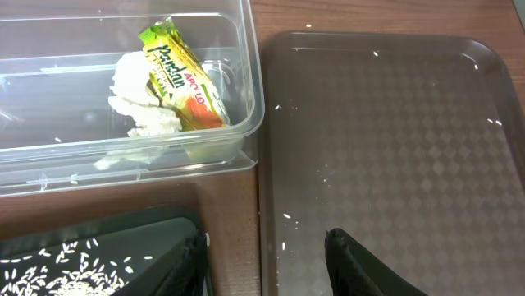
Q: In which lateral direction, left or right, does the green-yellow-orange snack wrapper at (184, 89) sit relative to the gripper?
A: Confirmed: left.
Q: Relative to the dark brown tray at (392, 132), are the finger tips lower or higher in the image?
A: The finger tips are lower in the image.
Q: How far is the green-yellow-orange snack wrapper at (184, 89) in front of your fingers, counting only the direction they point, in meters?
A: Close to 0.190 m.
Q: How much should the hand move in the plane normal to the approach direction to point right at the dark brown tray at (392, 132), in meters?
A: Shift 0.141 m to the right and 0.040 m down.
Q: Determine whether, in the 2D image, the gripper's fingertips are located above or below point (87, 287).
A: In the 2D image, the gripper's fingertips are above point (87, 287).
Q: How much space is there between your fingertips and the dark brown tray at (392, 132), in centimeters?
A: I'd put it at 24.8 cm.
